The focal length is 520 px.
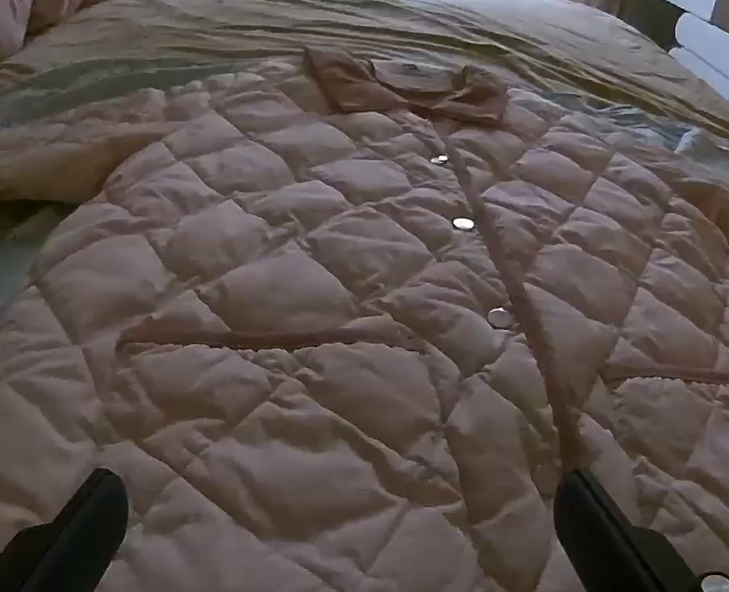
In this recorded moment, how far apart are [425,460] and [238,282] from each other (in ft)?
0.443

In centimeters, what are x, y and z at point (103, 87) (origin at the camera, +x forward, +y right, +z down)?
(54.3, -31.2, -25.9)

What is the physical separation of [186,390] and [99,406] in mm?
37

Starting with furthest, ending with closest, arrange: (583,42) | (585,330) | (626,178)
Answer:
(583,42) → (626,178) → (585,330)

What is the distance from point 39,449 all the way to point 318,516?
0.111m

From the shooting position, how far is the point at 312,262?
0.290 metres

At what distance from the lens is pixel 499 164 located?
17.55 inches

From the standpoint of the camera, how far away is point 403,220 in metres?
0.339

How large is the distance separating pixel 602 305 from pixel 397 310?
0.134 meters

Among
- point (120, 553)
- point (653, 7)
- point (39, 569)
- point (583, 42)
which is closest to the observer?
point (39, 569)

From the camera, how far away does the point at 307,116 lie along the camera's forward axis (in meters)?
0.463

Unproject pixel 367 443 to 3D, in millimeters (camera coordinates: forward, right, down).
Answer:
(193, 2, 56)

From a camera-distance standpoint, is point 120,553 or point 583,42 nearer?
point 120,553

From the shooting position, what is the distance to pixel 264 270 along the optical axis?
0.276 m

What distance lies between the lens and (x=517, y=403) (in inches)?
8.95

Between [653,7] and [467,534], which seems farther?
[653,7]

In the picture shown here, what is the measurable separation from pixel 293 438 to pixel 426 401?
0.196ft

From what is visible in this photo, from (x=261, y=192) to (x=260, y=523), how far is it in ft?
0.805

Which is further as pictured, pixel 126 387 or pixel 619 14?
pixel 619 14

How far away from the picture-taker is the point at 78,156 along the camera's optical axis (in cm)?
35.4

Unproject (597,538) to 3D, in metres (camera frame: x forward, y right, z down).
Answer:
(0.084, 0.045, 0.045)

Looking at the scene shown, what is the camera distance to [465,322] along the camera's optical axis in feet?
0.866

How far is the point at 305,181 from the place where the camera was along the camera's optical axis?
375 millimetres
